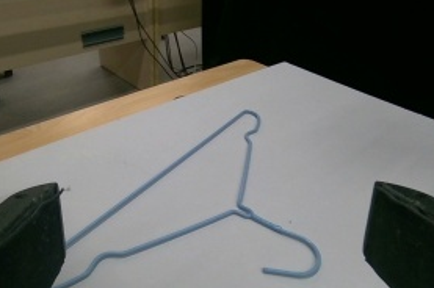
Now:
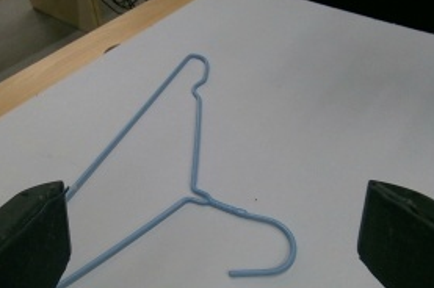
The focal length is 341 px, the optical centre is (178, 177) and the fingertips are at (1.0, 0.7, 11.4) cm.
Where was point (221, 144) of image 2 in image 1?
[265, 178]
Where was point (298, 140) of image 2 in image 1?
[331, 184]
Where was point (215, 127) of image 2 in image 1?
[261, 165]
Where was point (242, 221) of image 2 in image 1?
[277, 235]
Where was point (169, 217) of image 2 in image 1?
[215, 222]
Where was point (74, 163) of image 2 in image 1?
[144, 171]
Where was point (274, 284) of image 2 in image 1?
[301, 284]
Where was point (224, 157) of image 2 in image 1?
[267, 187]
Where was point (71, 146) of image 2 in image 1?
[142, 159]
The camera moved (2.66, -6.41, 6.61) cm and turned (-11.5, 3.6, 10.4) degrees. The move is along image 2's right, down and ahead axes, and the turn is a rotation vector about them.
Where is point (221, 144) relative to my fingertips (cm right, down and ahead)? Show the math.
Match in image 1: (265, 178)
Lens distortion: small
With the camera's turn undone = (265, 178) rotated by (11.5, -3.6, -10.4) degrees = (237, 95)
Parallax in y = 95 - 144 = -49 px
Pixels from centre = 95 - 177 = -82 px
Depth = (focal length · move down - pixels from centre · move ahead) / parallax = (341 · (-6.41) - (-82) · 6.61) / (-49) = (-2185.81 - (-542.02)) / (-49) = -1643.79 / (-49) = 33.5 cm
Right of the camera = (x - centre x) · depth / focal length = (221 - 178) · 33.5 / 341 = 4.2 cm
Down from the camera = (y - centre y) · depth / focal length = (144 - 177) · 33.5 / 341 = -3.2 cm
From the fingertips = (right, down, depth) - fingertips = (4.2, -3.2, 33.5) - (1.0, 0.7, 11.4) = (3.2, -3.9, 22.1) cm
Between the fingers? no
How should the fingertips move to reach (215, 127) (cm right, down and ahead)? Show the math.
Match in image 1: (261, 165)
Lens distortion: small
With the camera's turn undone = (261, 165) rotated by (11.5, -3.6, -10.4) degrees = (231, 83)
Parallax in y = 83 - 127 = -44 px
Pixels from centre = 83 - 177 = -94 px
Depth = (focal length · move down - pixels from centre · move ahead) / parallax = (341 · (-6.41) - (-94) · 6.61) / (-44) = (-2185.81 - (-621.34)) / (-44) = -1564.47 / (-44) = 35.6 cm
Right of the camera = (x - centre x) · depth / focal length = (215 - 178) · 35.6 / 341 = 3.9 cm
Down from the camera = (y - centre y) · depth / focal length = (127 - 177) · 35.6 / 341 = -5.2 cm
From the fingertips = (right, down, depth) - fingertips = (3.9, -5.2, 35.6) - (1.0, 0.7, 11.4) = (2.9, -5.9, 24.2) cm
Between the fingers? no
